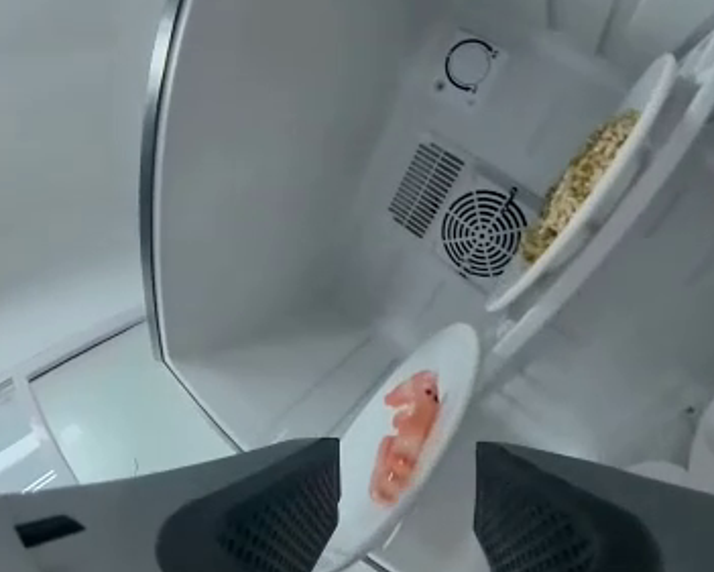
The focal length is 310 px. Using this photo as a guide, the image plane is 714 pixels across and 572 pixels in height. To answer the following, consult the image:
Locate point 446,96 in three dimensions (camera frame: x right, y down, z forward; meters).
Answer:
(0.077, -0.172, 0.246)

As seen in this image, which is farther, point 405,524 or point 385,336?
point 385,336

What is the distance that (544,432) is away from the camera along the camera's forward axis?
287 millimetres

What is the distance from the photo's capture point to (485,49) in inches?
8.34

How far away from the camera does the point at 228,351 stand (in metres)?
0.283

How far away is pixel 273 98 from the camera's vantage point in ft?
0.574

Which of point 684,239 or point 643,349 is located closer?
point 684,239

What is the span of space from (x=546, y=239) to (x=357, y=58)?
18.4 centimetres

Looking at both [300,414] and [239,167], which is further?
[300,414]

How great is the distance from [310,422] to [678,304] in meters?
0.340

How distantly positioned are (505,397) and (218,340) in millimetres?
304

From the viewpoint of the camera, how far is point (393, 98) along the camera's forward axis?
26.2 cm

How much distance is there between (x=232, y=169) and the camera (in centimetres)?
19.0

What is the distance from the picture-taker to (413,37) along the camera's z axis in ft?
0.707

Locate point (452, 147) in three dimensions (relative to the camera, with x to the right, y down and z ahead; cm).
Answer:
(8.5, -12.8, 25.9)

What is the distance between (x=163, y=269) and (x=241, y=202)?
71 millimetres

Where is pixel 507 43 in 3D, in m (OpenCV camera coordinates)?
(0.119, -0.205, 0.199)

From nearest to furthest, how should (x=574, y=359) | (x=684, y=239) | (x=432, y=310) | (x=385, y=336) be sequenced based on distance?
(x=684, y=239) < (x=574, y=359) < (x=432, y=310) < (x=385, y=336)

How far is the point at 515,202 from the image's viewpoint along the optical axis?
0.239m

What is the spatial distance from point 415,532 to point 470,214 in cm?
28.1

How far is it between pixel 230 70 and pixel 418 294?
0.262 meters

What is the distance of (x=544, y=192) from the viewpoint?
8.82 inches

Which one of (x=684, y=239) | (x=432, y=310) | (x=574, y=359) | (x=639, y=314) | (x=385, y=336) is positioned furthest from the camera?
(x=385, y=336)
